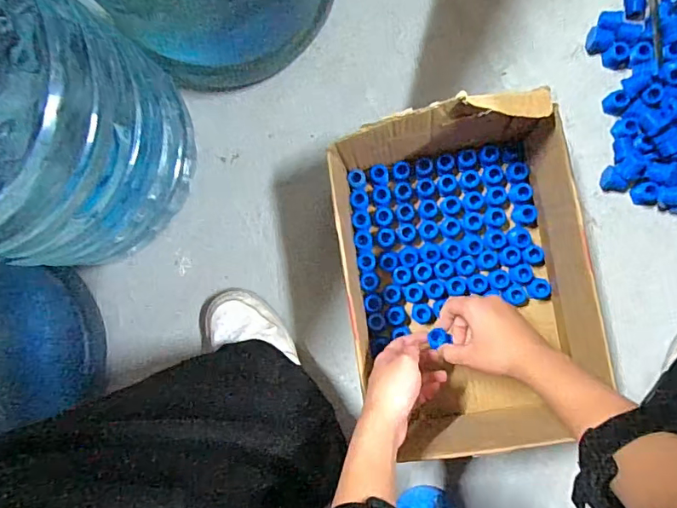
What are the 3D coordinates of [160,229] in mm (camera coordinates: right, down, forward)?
(-213, -29, 590)

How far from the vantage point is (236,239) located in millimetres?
604

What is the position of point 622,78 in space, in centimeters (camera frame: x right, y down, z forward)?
(30.9, -19.1, 52.6)

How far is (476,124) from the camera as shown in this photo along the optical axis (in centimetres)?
52.5

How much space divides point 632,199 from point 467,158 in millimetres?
190

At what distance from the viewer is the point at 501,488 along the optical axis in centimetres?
54.8

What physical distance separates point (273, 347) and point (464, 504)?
0.284m

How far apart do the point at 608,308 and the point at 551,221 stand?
0.453 feet

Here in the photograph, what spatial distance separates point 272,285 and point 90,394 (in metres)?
0.236

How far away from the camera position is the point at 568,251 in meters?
0.460

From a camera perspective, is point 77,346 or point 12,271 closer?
point 12,271

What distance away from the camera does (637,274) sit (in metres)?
0.535

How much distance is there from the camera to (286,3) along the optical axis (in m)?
0.543

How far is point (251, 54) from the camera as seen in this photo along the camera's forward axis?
1.832ft

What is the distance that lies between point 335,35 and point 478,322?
373 mm

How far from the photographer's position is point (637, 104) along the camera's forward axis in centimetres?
51.9

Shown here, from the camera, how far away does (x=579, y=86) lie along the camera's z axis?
545 millimetres

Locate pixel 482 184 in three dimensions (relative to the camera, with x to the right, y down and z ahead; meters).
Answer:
(0.159, -0.077, 0.536)

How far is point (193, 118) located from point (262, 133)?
81 millimetres
